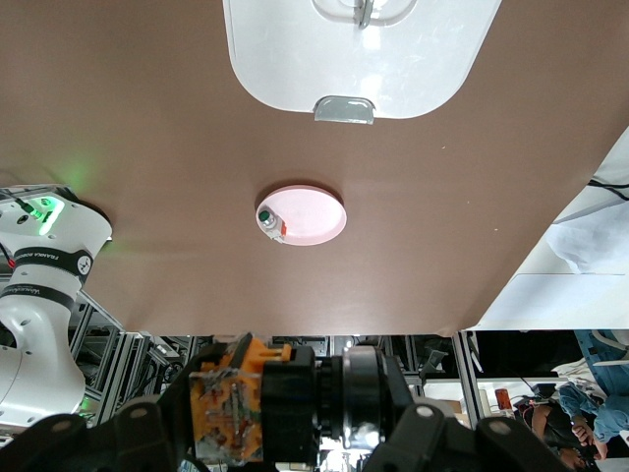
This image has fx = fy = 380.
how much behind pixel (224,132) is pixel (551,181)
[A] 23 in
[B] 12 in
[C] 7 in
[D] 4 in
D
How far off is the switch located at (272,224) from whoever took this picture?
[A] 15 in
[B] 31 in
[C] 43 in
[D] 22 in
B
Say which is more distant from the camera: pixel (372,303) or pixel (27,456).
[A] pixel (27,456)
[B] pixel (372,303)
B
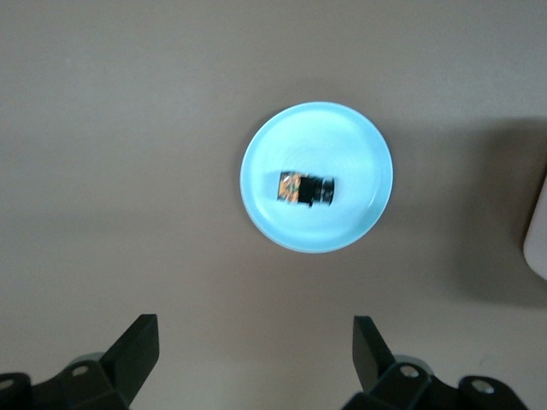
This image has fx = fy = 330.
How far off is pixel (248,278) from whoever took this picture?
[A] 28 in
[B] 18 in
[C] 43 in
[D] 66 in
B
